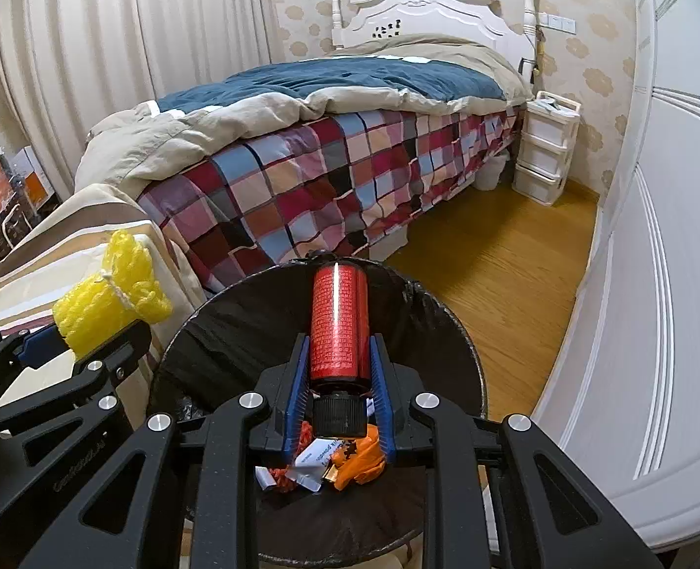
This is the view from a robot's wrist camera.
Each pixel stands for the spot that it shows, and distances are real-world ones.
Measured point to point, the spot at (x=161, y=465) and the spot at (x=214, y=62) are 231 centimetres apart.
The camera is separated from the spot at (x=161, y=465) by 5 centimetres.
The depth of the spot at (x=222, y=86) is 91 centimetres.
